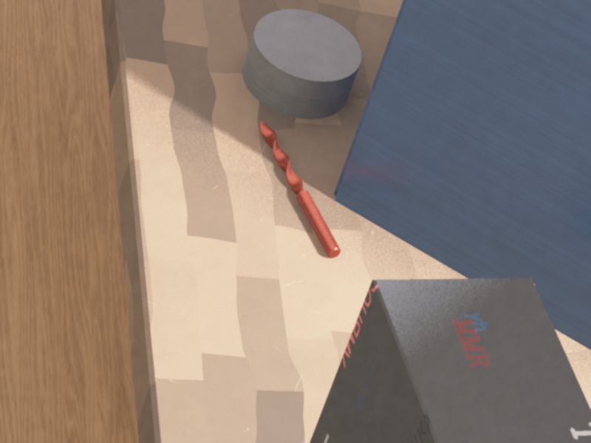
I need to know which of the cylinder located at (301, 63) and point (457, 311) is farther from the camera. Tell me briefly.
The cylinder located at (301, 63) is farther.

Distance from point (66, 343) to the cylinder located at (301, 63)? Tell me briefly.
Close to 75.4 centimetres.

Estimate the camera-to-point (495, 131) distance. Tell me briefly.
Somewhere near 105.0 centimetres.

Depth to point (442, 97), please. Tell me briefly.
It's about 105.5 centimetres away.

